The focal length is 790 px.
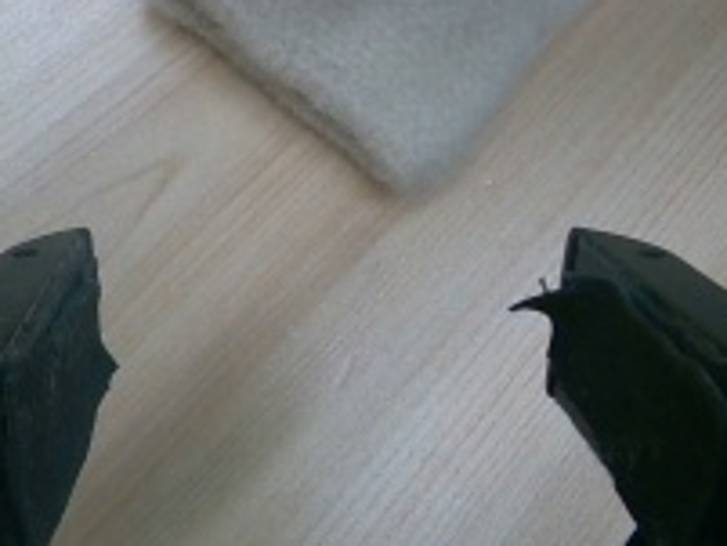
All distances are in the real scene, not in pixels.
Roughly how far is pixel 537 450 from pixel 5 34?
0.141 meters

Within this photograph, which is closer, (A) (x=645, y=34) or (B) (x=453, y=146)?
(B) (x=453, y=146)

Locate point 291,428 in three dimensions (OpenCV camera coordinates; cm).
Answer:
(-1.5, 3.1, 15.4)

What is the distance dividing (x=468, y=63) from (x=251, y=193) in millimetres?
58

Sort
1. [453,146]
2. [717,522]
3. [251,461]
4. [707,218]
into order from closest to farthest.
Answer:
[717,522] < [251,461] < [453,146] < [707,218]

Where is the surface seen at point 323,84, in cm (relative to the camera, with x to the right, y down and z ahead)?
(-0.9, -3.9, 16.2)

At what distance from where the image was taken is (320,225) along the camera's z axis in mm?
166

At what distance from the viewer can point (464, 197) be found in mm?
179

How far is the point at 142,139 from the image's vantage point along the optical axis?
0.520 ft

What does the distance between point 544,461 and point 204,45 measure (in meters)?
0.115

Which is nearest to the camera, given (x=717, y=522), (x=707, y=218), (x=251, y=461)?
(x=717, y=522)

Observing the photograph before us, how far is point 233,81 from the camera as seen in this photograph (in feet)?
0.552

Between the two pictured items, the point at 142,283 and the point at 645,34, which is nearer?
the point at 142,283

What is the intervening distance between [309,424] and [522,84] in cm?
9.5

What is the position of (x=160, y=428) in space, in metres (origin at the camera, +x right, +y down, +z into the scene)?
(-0.039, 0.030, 0.146)

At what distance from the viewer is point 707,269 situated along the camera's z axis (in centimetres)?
19.4

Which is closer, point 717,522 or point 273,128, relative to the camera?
point 717,522

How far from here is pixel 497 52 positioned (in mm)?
187

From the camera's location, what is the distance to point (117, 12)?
0.163 meters

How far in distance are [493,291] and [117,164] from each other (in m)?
0.084

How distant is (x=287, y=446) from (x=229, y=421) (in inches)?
0.49

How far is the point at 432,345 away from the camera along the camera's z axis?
0.550ft

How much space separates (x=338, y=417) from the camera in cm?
15.7
